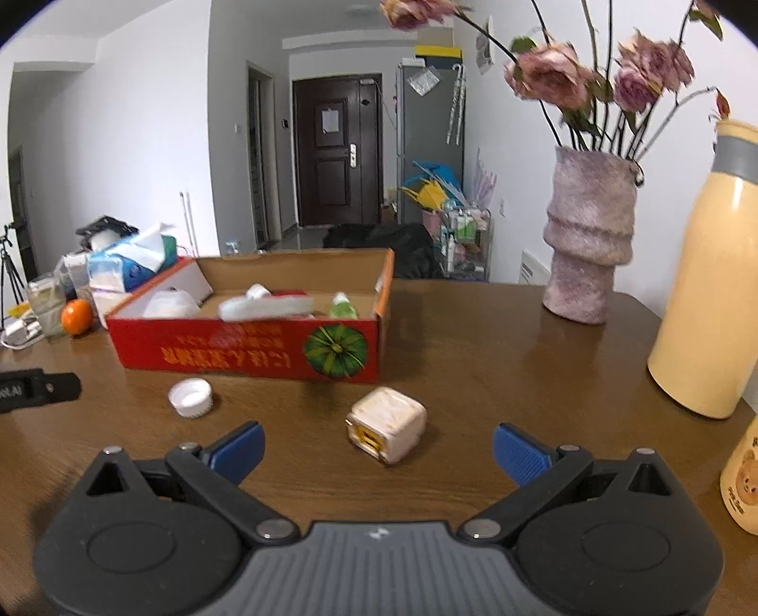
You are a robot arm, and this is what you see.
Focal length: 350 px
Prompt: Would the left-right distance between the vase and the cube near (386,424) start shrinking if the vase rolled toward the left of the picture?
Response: yes

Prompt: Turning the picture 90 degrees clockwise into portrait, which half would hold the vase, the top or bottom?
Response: bottom

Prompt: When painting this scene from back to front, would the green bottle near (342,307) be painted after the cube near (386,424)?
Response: no

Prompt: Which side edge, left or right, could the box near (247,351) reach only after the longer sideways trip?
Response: right

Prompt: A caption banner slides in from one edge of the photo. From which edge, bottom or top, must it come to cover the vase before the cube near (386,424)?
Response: top

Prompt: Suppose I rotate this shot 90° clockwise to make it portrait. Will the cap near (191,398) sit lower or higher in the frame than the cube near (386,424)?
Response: higher

